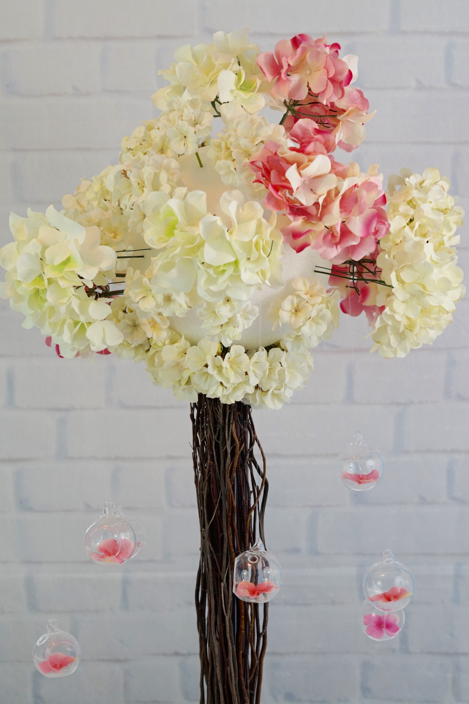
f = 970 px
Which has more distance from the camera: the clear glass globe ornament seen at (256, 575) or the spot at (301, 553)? It would be the spot at (301, 553).
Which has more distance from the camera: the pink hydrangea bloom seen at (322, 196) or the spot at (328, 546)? It would be the spot at (328, 546).
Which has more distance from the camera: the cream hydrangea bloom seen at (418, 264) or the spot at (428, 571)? It would be the spot at (428, 571).
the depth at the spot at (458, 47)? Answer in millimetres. 1858 mm, roughly.
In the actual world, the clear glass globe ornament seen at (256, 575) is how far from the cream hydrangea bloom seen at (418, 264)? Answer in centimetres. It's about 48.3 cm.
